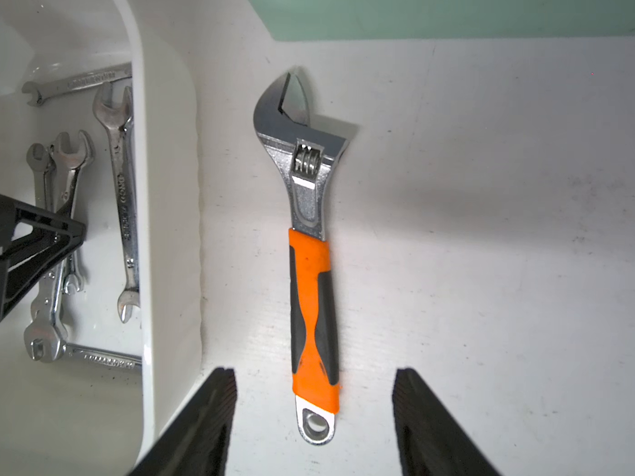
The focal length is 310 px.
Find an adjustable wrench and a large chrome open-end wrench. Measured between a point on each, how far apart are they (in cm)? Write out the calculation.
Adjustable wrench: pixel (303, 151), depth ≈ 17.0 cm
Large chrome open-end wrench: pixel (46, 331), depth ≈ 22.0 cm
Gap in the image plane ≈ 21.7 cm
Depth gap = 22.0 - 17.0 = 5.0 cm
Straight-line distance = √(gap in the image plane² + depth gap²) = √(21.7² + 5.0²) = 22.3 cm
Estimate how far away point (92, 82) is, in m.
0.20
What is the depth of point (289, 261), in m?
0.18
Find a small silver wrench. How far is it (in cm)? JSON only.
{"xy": [116, 117], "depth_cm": 19.9}
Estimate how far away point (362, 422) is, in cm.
18.7
